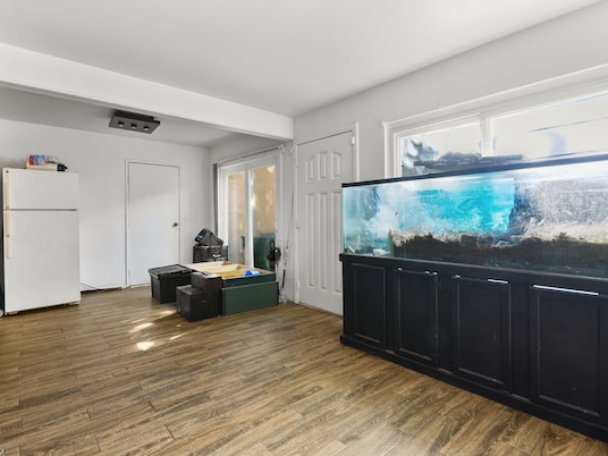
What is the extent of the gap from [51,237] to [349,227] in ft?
12.5

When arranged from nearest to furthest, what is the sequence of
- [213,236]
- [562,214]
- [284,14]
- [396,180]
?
1. [562,214]
2. [284,14]
3. [396,180]
4. [213,236]

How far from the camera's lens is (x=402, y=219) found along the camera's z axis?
2562mm

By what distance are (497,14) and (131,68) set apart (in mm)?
2937

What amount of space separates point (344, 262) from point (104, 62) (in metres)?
2.71

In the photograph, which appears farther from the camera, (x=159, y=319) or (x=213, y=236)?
(x=213, y=236)

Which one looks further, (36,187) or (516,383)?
(36,187)

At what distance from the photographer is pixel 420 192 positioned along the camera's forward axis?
2433mm

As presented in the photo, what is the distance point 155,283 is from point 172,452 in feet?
10.7

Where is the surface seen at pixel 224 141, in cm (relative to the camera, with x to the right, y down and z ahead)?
(-142, -154, 581)

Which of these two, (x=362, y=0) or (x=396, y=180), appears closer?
(x=362, y=0)

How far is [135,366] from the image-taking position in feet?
8.37

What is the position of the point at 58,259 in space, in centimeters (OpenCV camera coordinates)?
(-313, 40, 418)

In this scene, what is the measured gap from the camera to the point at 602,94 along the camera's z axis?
2.15m

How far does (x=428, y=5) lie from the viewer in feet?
6.84

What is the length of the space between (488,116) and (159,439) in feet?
10.4

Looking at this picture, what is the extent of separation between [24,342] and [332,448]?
10.2 feet

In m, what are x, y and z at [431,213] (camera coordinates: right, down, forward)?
(0.92, -0.10, 2.37)

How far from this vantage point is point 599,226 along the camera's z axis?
5.57 feet

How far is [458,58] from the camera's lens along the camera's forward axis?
108 inches

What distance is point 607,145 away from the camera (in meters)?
2.11

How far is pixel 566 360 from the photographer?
1802 millimetres

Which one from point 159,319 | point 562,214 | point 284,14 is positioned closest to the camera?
point 562,214
